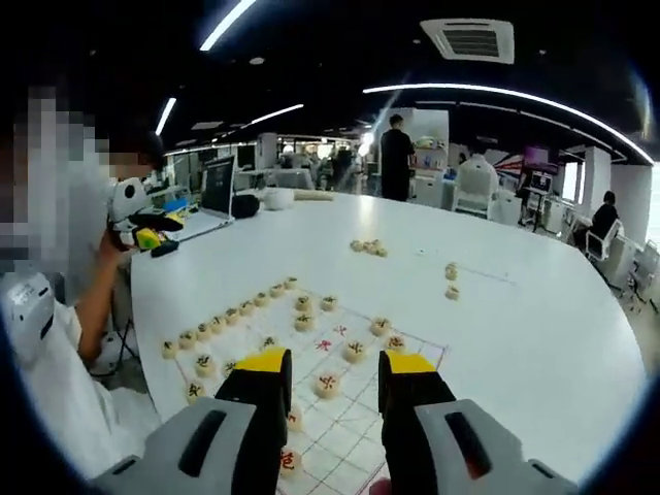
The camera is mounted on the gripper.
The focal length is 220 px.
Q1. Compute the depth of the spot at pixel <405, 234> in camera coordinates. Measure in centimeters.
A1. 64.4 cm.

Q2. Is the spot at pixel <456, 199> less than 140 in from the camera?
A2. Yes.

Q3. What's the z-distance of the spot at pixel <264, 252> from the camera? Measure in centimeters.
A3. 53.9 cm.

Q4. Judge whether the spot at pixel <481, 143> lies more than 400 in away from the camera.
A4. No.

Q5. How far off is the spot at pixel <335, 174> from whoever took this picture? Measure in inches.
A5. 195.7 in.

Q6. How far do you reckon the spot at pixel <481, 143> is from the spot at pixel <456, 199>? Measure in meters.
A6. 3.212 m.

